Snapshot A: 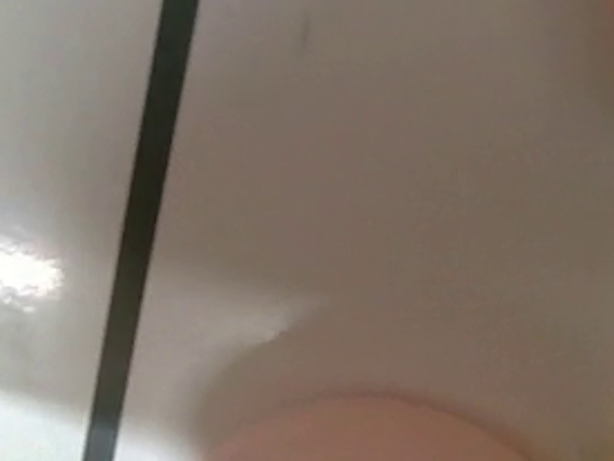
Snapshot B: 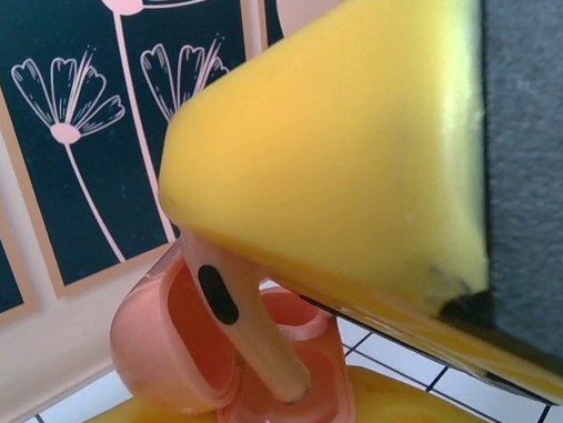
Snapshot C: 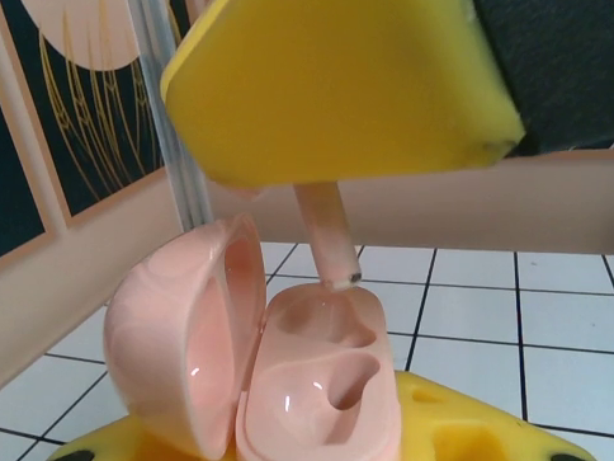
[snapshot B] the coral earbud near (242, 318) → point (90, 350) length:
21.5 inches.
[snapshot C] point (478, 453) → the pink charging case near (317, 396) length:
0.9 inches.
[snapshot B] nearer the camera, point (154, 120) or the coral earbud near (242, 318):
The coral earbud near (242, 318).
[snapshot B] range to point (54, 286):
19.1 inches.
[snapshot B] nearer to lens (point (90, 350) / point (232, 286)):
Point (232, 286).
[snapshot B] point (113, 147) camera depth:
19.8 inches.
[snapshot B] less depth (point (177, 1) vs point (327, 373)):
Point (327, 373).
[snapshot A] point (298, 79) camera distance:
3.5 inches.
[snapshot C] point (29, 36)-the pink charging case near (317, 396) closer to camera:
The pink charging case near (317, 396).
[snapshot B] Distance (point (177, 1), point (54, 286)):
14.1 inches.
